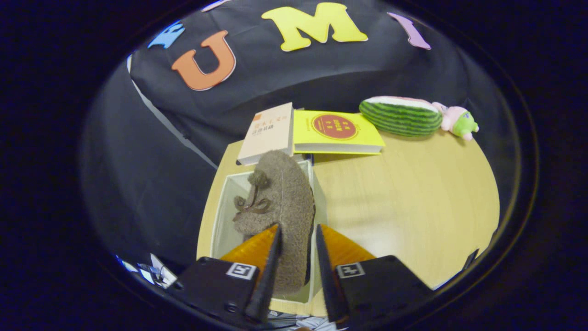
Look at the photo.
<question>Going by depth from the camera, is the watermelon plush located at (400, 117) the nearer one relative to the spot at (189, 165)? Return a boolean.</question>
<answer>True</answer>
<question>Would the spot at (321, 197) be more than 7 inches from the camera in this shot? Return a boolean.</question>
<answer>True</answer>
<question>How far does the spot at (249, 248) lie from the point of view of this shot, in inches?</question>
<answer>3.8 inches</answer>
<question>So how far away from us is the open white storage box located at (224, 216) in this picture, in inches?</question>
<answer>11.1 inches</answer>
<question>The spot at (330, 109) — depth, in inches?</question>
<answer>24.1 inches</answer>
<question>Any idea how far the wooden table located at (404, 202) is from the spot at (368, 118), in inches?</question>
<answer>13.1 inches</answer>
